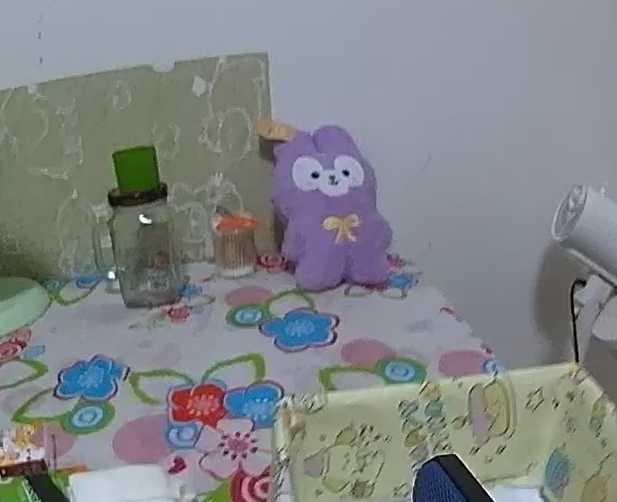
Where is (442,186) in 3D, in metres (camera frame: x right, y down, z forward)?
(0.206, -0.099, 0.829)

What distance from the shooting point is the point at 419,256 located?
85.7cm

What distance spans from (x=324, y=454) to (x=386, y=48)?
60.4cm

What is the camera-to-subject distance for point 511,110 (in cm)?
81.3

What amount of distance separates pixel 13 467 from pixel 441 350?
0.398m

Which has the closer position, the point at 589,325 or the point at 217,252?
the point at 217,252

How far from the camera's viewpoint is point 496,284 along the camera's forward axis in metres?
0.904

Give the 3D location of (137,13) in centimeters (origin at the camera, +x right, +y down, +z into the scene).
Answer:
(-21.0, -31.9, 66.4)

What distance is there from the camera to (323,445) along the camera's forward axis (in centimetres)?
30.6

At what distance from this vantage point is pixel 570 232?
2.396ft

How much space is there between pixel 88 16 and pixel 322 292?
46.9cm

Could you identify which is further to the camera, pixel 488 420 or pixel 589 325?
pixel 589 325

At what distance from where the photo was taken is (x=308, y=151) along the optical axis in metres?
0.720

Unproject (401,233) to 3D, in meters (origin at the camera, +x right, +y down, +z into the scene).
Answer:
(0.142, -0.028, 0.838)

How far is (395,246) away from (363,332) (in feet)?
0.976

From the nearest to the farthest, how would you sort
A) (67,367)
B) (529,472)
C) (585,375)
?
(585,375) → (529,472) → (67,367)

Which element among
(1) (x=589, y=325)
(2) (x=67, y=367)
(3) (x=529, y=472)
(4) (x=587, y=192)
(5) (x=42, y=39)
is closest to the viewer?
(3) (x=529, y=472)

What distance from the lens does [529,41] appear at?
78.3 cm

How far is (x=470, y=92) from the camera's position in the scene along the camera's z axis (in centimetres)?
79.2

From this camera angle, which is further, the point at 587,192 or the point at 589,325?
the point at 589,325

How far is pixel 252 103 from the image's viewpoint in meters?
0.737

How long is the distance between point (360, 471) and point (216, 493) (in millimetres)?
112

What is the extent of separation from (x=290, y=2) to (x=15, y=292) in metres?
0.535
